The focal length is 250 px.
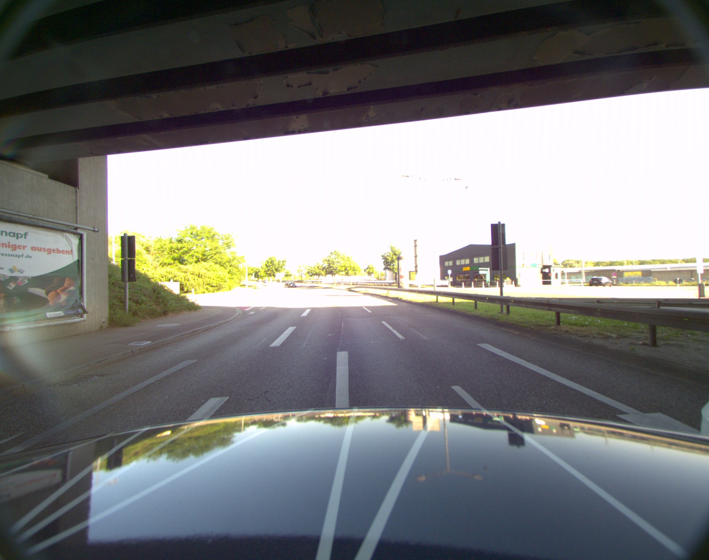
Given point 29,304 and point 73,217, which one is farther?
point 73,217

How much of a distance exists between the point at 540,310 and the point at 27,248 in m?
13.6

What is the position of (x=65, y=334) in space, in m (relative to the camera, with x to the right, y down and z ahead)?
(-8.42, 1.49, 7.23)

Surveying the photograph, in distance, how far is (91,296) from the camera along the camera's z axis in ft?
26.0

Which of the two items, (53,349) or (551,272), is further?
(551,272)

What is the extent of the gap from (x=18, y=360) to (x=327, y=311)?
35.7 ft

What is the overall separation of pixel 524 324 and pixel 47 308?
1336cm

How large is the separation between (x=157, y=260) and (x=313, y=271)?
1382 inches

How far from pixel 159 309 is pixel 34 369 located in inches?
315

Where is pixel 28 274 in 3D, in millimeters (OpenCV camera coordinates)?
(-8359, -221, 6357)

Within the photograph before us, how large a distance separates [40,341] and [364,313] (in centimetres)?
1094

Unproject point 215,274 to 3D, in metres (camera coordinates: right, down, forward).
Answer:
(-25.35, -1.58, 44.92)

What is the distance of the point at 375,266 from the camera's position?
2580 inches

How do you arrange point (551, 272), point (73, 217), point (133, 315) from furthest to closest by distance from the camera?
point (551, 272) > point (133, 315) > point (73, 217)

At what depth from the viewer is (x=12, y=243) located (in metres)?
6.07

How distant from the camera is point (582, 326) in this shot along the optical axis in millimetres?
7178

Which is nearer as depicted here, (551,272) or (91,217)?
(91,217)

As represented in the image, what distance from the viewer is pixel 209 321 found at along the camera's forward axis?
443 inches

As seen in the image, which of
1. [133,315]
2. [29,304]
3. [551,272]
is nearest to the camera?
[29,304]

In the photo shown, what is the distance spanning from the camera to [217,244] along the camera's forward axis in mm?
51429

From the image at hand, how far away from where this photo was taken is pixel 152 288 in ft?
48.8

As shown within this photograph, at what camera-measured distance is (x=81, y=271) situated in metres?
7.53

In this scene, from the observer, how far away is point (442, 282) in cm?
4410
